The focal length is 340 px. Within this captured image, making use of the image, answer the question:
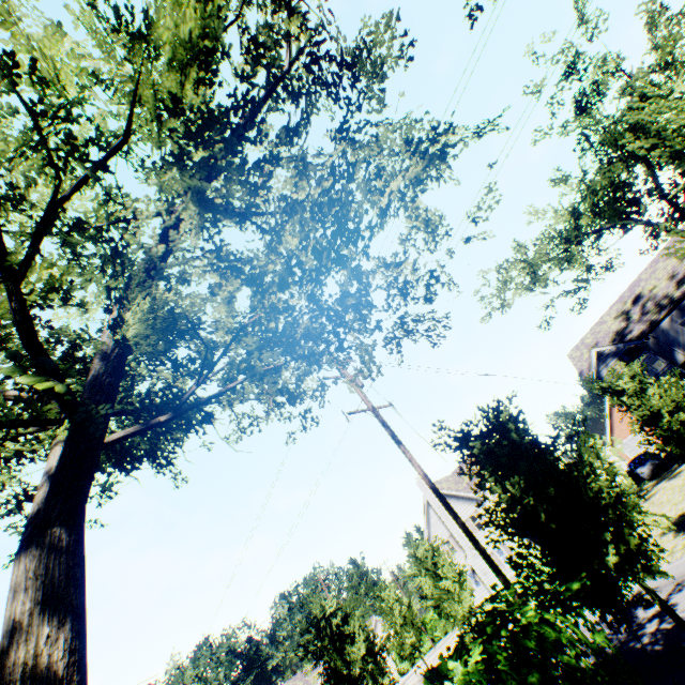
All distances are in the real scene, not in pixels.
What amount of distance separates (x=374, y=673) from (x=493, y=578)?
2670 cm

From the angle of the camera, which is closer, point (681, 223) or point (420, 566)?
point (681, 223)

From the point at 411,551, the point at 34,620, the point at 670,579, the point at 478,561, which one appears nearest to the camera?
the point at 34,620

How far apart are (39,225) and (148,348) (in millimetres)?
1763

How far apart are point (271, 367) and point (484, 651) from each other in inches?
227

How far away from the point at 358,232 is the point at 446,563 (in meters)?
25.5

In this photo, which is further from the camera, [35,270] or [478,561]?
[478,561]

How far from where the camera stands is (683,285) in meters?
26.0

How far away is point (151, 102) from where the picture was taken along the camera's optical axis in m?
2.97

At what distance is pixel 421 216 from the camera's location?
975 centimetres

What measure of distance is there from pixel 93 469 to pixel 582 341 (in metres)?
41.2

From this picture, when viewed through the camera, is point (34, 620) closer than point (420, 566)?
Yes

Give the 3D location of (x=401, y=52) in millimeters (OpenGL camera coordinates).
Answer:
(466, 2272, -2688)

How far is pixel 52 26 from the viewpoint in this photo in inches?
83.2

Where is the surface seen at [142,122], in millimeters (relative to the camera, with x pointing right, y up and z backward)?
(-1731, 1908, -2971)

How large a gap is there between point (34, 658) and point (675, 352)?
119 ft

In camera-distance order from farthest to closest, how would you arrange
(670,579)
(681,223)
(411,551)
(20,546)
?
(411,551)
(681,223)
(670,579)
(20,546)

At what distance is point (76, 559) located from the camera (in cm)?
272

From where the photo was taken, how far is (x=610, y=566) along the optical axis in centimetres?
584

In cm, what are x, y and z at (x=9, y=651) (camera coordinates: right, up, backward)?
(-212, -197, -218)

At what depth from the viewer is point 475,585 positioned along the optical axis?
35781 millimetres

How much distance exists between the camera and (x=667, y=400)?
13.4 metres

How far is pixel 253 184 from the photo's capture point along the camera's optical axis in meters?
2.63
